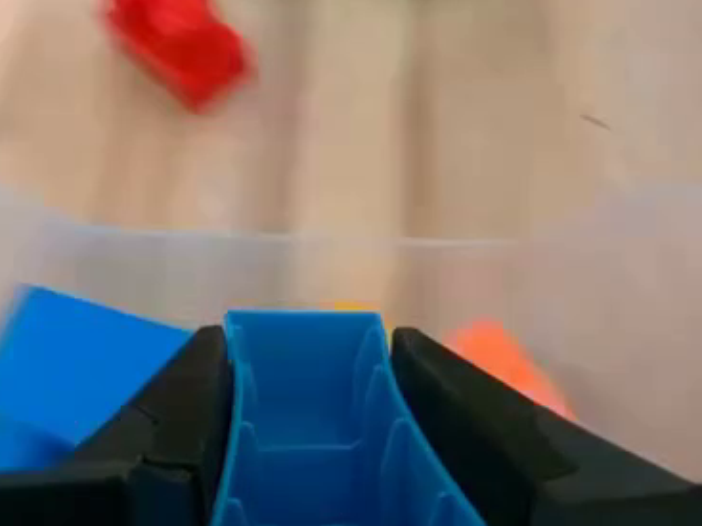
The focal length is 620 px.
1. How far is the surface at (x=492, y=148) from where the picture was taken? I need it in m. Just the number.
0.226
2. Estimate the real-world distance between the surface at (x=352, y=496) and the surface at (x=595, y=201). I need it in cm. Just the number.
15.0
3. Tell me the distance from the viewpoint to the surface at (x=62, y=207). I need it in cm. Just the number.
22.5
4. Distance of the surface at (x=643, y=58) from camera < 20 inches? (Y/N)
Y
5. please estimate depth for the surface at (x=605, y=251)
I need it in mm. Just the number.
208
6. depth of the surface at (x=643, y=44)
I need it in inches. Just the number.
9.5
